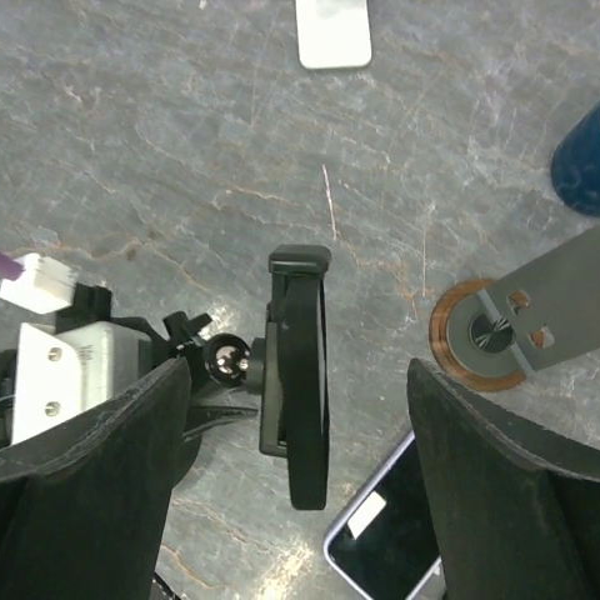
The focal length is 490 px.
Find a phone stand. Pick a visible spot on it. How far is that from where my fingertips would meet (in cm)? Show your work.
Where the fingertips would meet: at (297, 369), depth ≈ 14.9 cm
Phone stand: at (590, 294), depth ≈ 29.8 cm
Forward = object depth − fingertip depth = 29.8 − 14.9 = 14.9 cm
Right of the fingertips ≈ 17.8 cm
Down from the fingertips ≈ -2.5 cm
Total distance = √(forward² + right² + down²) = √(14.9² + 17.8² + (-2.5)²) = 23.3 cm
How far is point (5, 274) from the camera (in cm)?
15.9
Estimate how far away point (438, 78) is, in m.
0.45
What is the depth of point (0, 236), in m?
0.42
